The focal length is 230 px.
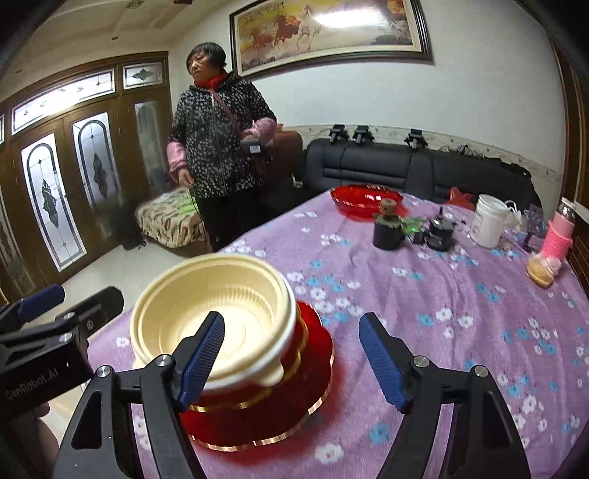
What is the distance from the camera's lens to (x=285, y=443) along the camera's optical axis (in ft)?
0.515

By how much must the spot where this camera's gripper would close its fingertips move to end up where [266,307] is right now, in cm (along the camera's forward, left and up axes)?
(8.7, 2.5, -1.5)

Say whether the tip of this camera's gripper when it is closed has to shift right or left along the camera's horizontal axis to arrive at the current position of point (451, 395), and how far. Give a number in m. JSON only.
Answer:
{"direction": "right", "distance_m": 0.058}

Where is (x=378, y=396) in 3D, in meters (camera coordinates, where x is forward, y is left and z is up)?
(0.191, -0.092, -0.149)

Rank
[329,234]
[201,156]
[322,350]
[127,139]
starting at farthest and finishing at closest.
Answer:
[127,139] → [201,156] → [329,234] → [322,350]

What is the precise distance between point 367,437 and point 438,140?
174.4cm

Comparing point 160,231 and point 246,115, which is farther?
point 160,231

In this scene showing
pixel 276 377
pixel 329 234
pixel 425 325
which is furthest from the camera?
pixel 329 234

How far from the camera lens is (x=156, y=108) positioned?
2237 mm

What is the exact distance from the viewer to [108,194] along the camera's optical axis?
209.3cm

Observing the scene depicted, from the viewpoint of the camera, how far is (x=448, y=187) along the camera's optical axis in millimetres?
1129

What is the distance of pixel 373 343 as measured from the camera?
0.094 m

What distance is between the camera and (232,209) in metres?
1.115

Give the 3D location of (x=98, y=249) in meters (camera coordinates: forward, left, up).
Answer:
(2.117, 2.475, 0.062)

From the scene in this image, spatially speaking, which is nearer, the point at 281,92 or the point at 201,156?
the point at 201,156

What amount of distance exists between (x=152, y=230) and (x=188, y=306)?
90.36 inches

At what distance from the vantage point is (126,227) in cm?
220.2

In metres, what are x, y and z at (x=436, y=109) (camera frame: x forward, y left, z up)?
(1.105, -1.028, 1.026)

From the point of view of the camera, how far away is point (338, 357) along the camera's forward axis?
242 millimetres

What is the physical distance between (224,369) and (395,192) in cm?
62.2

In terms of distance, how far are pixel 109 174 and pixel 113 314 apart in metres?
3.094

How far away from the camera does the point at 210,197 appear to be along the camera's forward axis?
1.049m

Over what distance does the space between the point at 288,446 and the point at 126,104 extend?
11.342ft

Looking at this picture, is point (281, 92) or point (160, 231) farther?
point (160, 231)

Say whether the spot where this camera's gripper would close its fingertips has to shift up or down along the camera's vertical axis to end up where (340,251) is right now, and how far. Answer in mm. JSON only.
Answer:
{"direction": "up", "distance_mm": 42}

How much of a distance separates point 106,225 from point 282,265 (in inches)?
116.72

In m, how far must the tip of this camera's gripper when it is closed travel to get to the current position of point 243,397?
0.076
